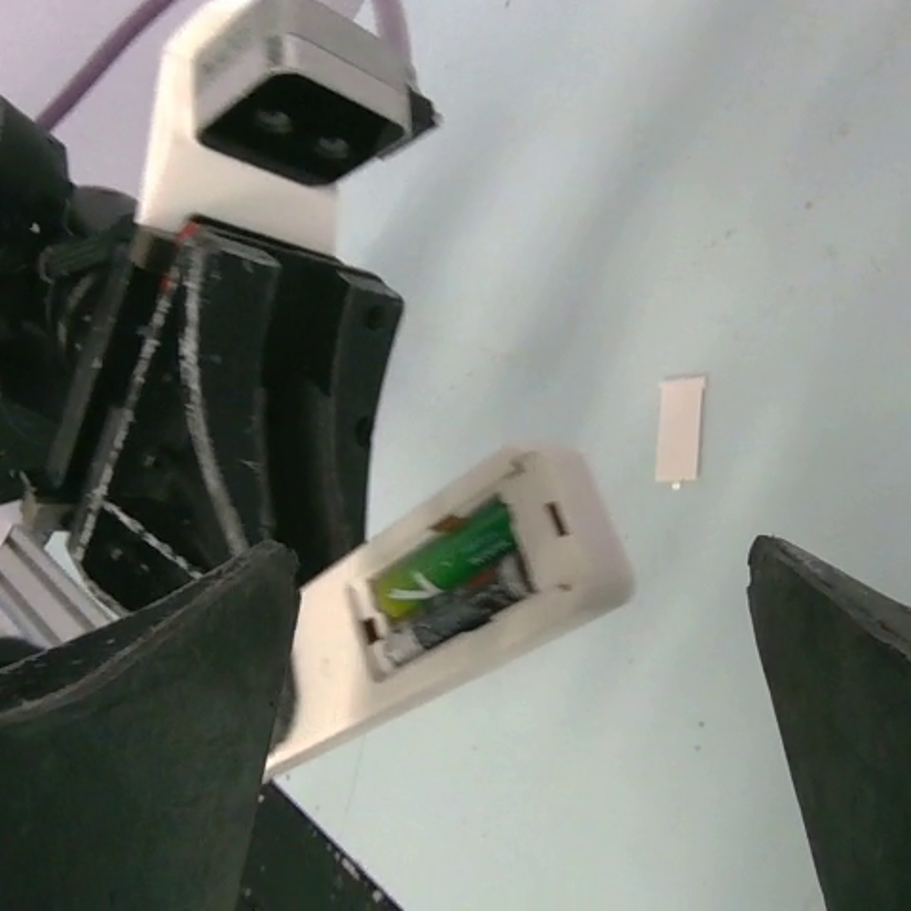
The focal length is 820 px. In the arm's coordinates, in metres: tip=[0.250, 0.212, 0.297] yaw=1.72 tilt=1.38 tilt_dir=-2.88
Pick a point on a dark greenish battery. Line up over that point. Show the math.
Dark greenish battery: pixel (475, 539)
Going straight down, the gripper lands at: (535, 560)
Error right in the picture ≈ -0.014 m
Error up in the picture ≈ 0.007 m
Picture right, in the arm's axes = (cos(yaw), sin(yaw)) = (cos(1.72), sin(1.72)) = (-0.149, 0.989)
Picture up, in the arm's axes = (-sin(yaw), cos(yaw)) = (-0.989, -0.149)
Move = error right × picture right + error up × picture up = -0.014 × (-0.149, 0.989) + 0.007 × (-0.989, -0.149) = (-0.005, -0.015) m
Goal = tip + move = (0.250, 0.212) + (-0.005, -0.015) = (0.245, 0.197) m
Distance to move = √((-0.005)² + (-0.015)²) = 0.016 m
Lined up to begin with (within 0.02 m)? 0.016 < 0.02, so yes
